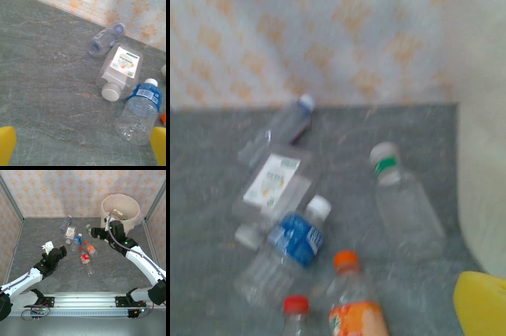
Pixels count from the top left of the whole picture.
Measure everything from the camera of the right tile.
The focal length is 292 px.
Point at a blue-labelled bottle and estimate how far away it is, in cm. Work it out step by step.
Pixel: (292, 241)
Opposite edges: (250, 302), (325, 200)
Apparent size = sqrt((325 - 250)^2 + (302 - 200)^2) = 127 px
Physical size ≈ 16.2 cm
Distance = focal length * physical size / apparent size = 292 * 16.2 / 127 = 37.2 cm
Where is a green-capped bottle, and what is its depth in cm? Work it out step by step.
Pixel: (403, 201)
Opposite edges: (373, 148), (427, 257)
Apparent size = sqrt((427 - 373)^2 + (257 - 148)^2) = 122 px
Physical size ≈ 16.4 cm
Distance = focal length * physical size / apparent size = 292 * 16.4 / 122 = 39.3 cm
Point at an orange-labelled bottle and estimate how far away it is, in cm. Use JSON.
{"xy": [358, 316], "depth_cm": 29.6}
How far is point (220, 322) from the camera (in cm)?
39.6
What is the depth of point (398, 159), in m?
0.403
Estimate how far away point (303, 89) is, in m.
0.588
